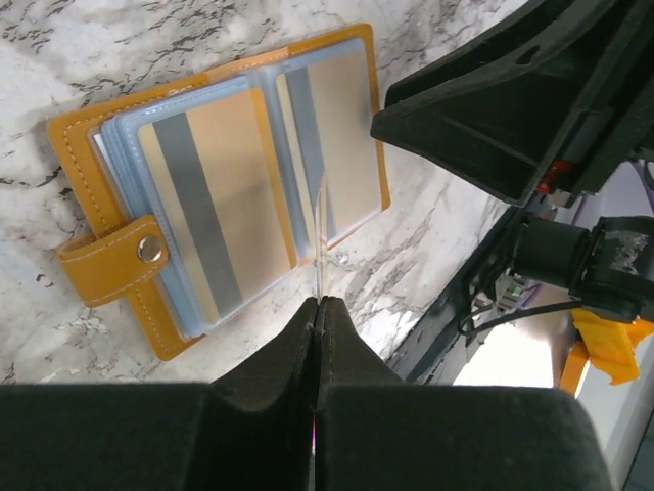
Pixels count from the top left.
(1) How much more remote from the camera is the spot at 428,171 than the spot at 627,130?
Solution: roughly 14.8 cm
(2) In the actual world, the spot at 9,367 is how far from the spot at 627,130?
Solution: roughly 23.2 cm
(3) The spot at 9,367 is how far from the camera?
Solution: roughly 15.1 cm
(4) Looking at this photo, what's the depth of the spot at 615,401?
Solution: roughly 210.3 cm
